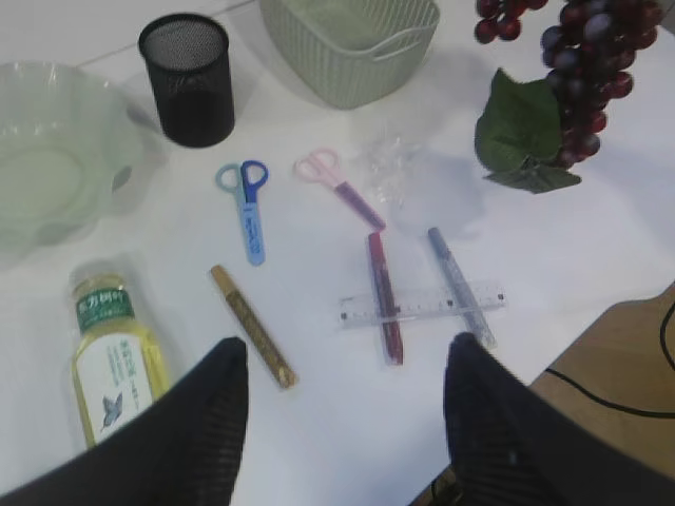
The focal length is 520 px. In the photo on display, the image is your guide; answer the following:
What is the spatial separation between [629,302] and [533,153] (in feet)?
0.728

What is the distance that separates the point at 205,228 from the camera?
1.662 feet

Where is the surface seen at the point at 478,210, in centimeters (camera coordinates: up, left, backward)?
(2.7, -14.8, -55.0)

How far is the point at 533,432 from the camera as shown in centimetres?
7.9

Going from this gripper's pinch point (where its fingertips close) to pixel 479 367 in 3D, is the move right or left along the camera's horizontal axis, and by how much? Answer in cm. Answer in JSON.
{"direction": "right", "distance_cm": 2.5}

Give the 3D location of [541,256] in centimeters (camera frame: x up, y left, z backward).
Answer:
(-2.1, -20.5, -52.6)

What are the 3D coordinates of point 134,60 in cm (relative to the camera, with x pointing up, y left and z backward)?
(20.6, 23.9, -61.5)

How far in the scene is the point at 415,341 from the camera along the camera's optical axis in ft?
1.526

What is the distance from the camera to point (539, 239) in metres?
0.537

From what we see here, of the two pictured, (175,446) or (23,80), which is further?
(23,80)

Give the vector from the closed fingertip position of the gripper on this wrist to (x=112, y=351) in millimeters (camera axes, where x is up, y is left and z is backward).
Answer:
(-51, 164, -254)

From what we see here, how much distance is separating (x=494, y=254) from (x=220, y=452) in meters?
0.462

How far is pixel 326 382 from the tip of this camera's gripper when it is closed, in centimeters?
33.1

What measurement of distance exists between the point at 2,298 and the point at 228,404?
1.445 feet

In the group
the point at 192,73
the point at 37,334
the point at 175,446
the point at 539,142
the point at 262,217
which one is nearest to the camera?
the point at 175,446

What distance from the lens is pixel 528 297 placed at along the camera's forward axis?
0.500 m

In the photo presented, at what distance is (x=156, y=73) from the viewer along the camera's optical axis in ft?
1.589

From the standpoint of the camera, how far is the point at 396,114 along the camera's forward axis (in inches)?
24.10

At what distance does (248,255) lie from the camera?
19.47 inches

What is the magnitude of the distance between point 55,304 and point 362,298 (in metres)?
0.267

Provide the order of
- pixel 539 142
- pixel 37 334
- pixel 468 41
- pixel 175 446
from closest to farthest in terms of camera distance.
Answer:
pixel 175 446
pixel 539 142
pixel 37 334
pixel 468 41

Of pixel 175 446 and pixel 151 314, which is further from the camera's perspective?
pixel 151 314

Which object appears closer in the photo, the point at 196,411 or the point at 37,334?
the point at 196,411

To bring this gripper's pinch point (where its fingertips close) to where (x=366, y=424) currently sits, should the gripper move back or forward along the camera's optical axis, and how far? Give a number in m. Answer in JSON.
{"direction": "forward", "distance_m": 0.303}

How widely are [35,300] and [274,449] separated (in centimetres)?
24.3

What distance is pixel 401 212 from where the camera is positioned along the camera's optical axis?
1.766 feet

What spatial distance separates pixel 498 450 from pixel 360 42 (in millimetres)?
653
